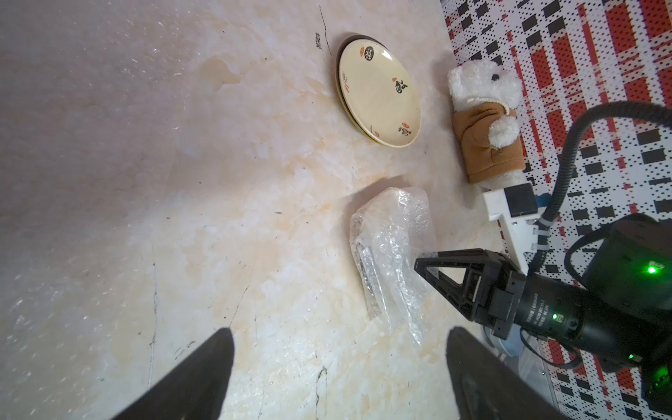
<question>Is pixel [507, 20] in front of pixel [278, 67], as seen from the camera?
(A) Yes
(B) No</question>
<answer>B</answer>
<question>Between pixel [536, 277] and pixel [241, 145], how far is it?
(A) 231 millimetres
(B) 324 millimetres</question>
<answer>B</answer>
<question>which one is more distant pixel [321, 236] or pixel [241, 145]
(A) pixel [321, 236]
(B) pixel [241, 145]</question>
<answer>A</answer>
